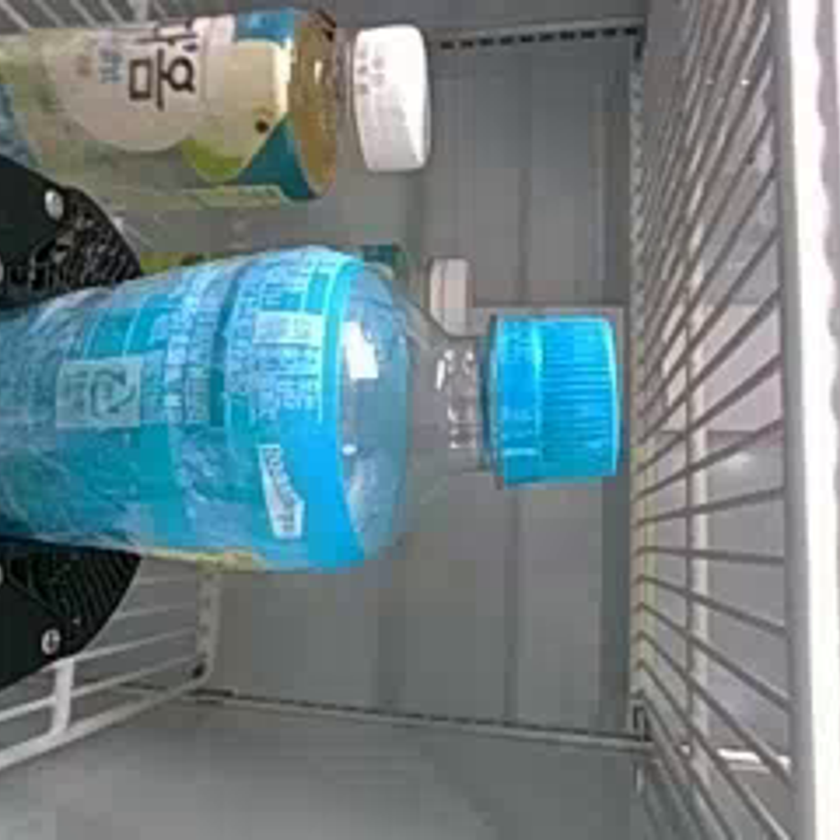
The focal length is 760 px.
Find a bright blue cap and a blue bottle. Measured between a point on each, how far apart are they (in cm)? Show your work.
Bright blue cap: at (554, 372), depth ≈ 14.0 cm
Blue bottle: at (222, 411), depth ≈ 12.5 cm
Gap across the image ≈ 5.8 cm
Depth gap = 14.0 − 12.5 = 1.5 cm
Straight-line distance = √(gap across the image² + depth gap²) = √(5.8² + 1.5²) = 6.0 cm
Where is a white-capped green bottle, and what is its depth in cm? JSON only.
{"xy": [204, 113], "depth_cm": 21.4}
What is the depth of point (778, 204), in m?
0.177
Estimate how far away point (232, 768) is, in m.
0.362
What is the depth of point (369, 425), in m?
0.132
